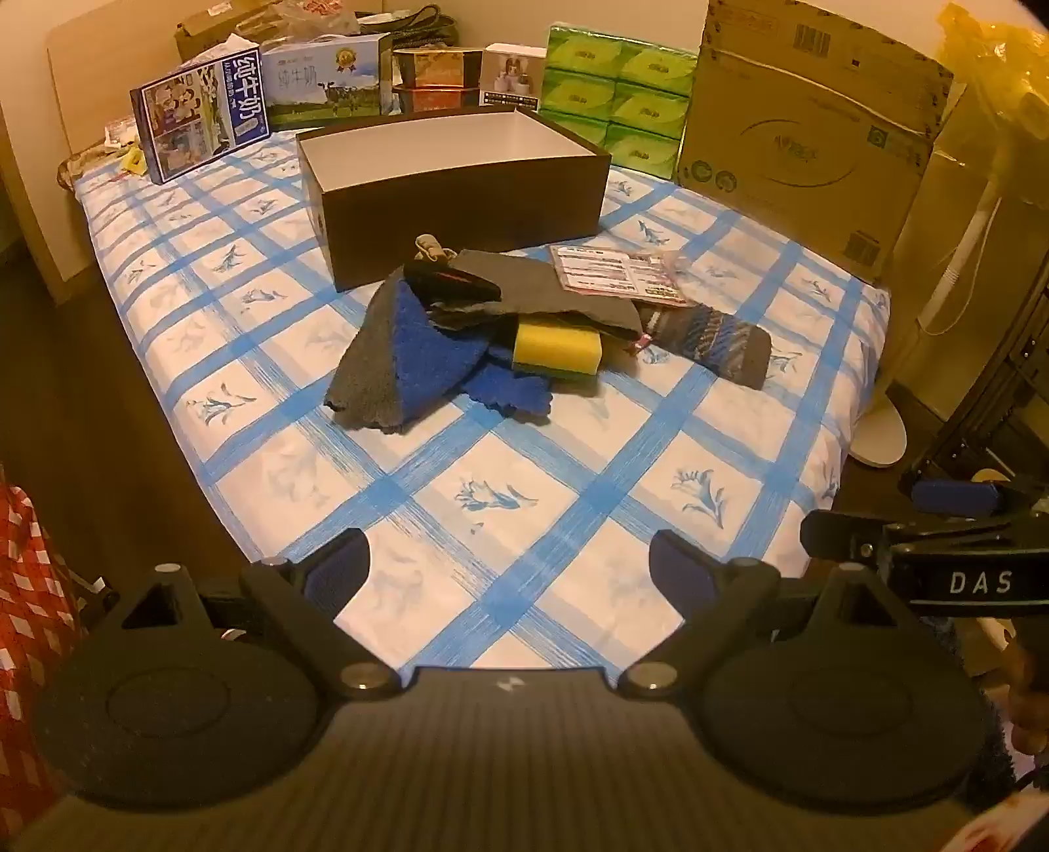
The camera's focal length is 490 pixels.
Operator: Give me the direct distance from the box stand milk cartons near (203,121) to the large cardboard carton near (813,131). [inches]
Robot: 43.2 in.
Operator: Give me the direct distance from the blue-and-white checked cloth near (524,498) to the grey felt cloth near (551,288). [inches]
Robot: 7.9 in.
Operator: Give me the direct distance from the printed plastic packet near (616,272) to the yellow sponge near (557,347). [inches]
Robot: 6.2 in.
